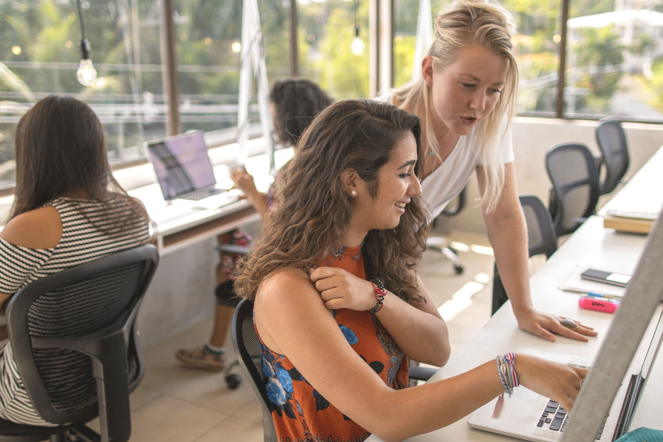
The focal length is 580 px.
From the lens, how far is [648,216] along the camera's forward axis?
233 centimetres

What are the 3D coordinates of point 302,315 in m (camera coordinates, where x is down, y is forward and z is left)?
(0.17, 1.03, 0.05)

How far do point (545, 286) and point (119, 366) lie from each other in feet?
4.22

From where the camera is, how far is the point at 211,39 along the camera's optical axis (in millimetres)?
3805

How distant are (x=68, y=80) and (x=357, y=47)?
2.37 metres

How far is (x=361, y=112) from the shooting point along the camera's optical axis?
117cm

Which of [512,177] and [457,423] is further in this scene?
[512,177]

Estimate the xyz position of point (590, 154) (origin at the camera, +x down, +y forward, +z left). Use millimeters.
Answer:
(-390, 3373, -1510)

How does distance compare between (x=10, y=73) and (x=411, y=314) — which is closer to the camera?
(x=411, y=314)

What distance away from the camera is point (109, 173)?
1.85 metres

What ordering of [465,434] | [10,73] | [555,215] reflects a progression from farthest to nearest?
[555,215] > [10,73] > [465,434]

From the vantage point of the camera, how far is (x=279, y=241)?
1169mm

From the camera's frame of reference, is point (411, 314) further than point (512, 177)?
No

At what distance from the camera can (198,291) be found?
136 inches

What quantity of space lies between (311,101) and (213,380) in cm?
145

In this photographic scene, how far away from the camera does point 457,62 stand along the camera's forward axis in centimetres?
145

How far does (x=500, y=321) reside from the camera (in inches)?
60.8

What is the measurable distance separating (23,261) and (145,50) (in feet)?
6.90

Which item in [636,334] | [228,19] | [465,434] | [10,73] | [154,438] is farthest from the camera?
[228,19]

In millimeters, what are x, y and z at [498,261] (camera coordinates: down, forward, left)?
(114, 1626, -470)

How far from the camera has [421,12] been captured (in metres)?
5.09

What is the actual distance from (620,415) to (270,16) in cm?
387

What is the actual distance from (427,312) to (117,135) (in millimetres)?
2467
